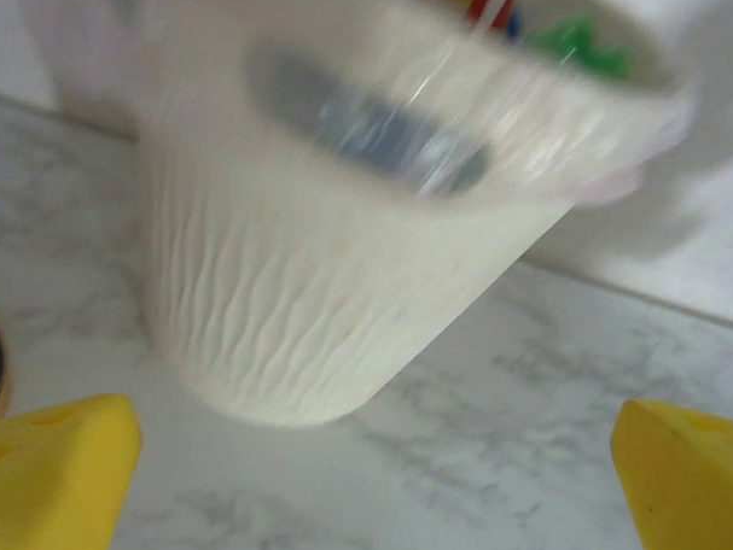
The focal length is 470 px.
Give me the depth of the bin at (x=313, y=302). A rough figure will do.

9 inches.

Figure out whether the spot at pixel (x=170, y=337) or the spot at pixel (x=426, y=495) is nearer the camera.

The spot at pixel (x=170, y=337).

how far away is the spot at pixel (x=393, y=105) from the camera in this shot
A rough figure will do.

5 inches.

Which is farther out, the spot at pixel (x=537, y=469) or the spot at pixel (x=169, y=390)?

The spot at pixel (x=537, y=469).

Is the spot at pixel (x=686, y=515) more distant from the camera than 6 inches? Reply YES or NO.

NO.

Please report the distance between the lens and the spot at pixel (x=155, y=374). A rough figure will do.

13 inches.

